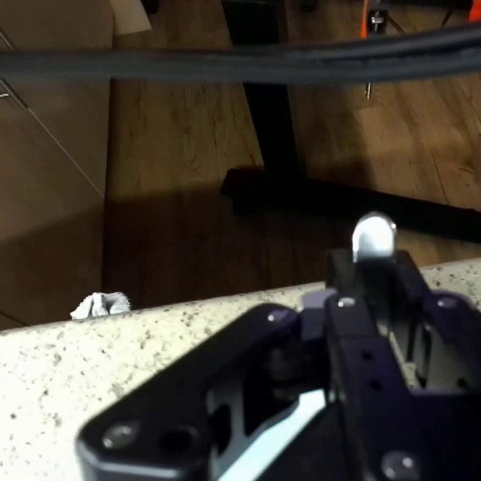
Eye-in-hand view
**Question:** How wide is the shiny metal spoon where the fingers would close on it?
**Answer:** about 1.4 centimetres

**Question:** Please report the distance between the lens and the shiny metal spoon.
**Answer:** about 15.7 centimetres

